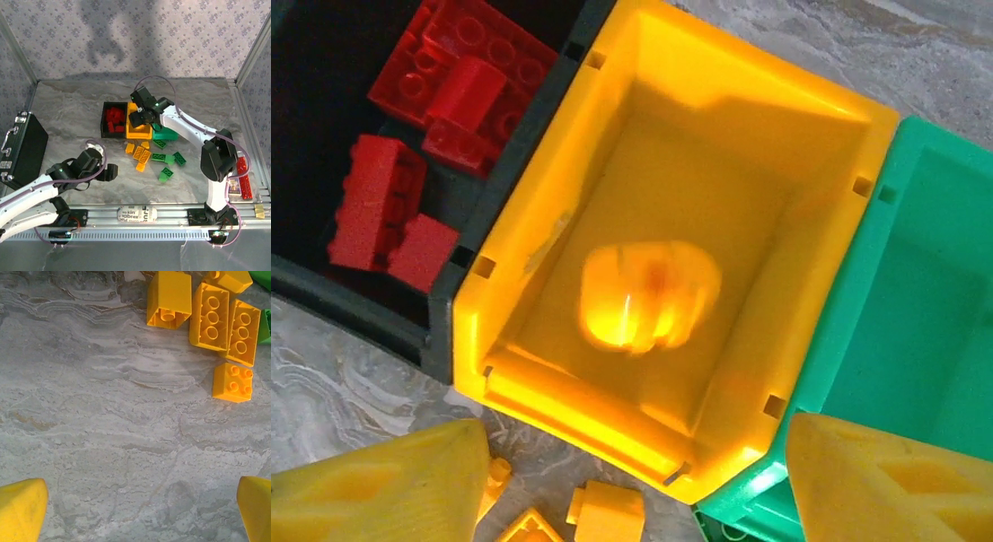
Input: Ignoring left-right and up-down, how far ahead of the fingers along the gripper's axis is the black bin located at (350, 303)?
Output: approximately 9.8 cm
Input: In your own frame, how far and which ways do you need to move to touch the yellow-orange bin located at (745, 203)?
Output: right 5.9 cm; up 0.4 cm; forward 15.9 cm
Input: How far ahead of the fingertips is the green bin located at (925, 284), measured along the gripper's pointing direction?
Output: approximately 14.0 cm
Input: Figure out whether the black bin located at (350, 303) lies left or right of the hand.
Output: left
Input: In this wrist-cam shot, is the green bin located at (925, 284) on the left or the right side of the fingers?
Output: right
